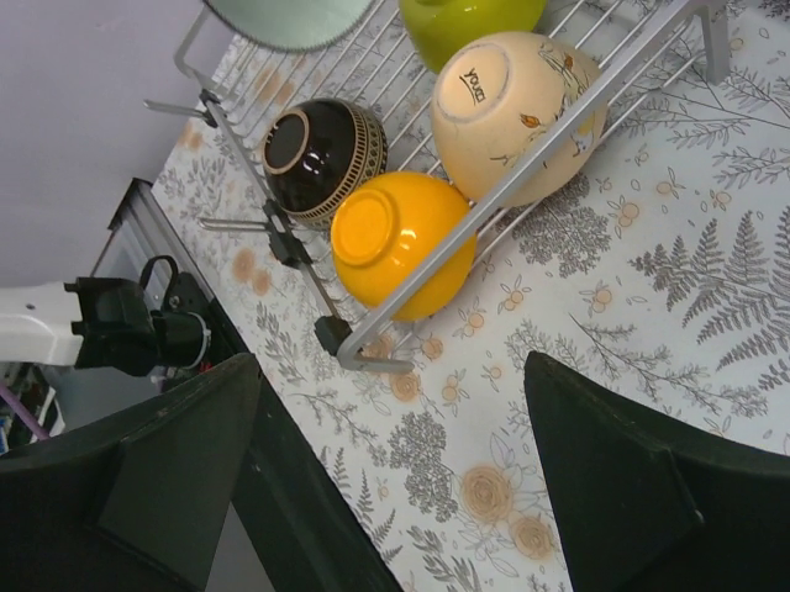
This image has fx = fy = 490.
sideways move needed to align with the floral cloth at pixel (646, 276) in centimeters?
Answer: right by 16.3
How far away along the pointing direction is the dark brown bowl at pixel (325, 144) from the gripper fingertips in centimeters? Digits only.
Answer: 24.3
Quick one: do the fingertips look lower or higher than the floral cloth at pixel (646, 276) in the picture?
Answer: lower
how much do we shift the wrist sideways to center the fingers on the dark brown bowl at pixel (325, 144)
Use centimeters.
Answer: left by 5.3
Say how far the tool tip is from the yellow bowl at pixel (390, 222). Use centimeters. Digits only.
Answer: 17.2
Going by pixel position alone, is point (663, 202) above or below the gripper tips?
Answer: above
